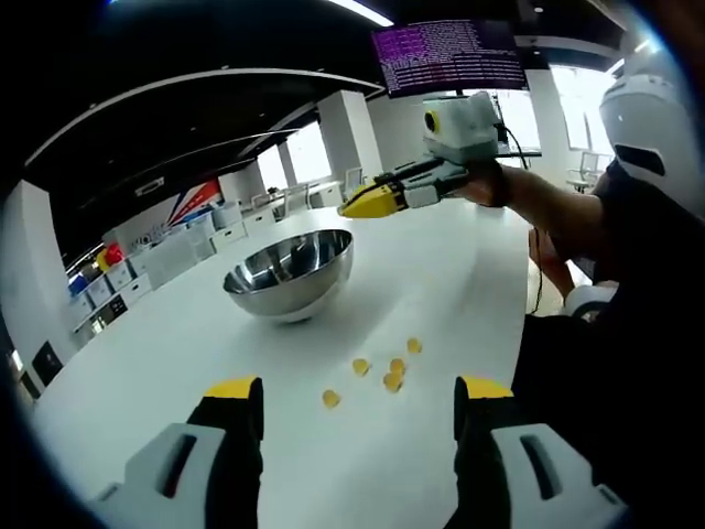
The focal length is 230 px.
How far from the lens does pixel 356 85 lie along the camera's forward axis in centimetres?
351.2

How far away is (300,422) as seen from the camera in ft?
0.567

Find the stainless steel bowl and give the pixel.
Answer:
(289, 273)

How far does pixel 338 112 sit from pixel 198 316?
4.460 meters

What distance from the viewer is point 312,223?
94.8cm

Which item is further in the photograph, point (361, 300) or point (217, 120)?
point (217, 120)

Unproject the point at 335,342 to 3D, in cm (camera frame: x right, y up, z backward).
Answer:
(-2.9, -8.7, -26.8)

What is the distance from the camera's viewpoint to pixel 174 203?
5.532m

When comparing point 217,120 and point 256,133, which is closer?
point 217,120

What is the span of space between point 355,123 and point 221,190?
14.738 ft

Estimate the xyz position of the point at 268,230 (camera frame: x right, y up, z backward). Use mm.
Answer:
(-450, 187, -1073)

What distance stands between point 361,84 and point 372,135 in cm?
112.5

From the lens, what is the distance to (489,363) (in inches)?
7.16

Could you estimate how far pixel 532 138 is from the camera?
8.307 feet

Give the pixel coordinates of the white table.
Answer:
(143,364)

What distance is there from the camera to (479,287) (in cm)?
29.0

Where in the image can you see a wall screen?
[451,55]

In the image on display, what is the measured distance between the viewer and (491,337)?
208 millimetres

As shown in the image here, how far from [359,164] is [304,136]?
2040 millimetres
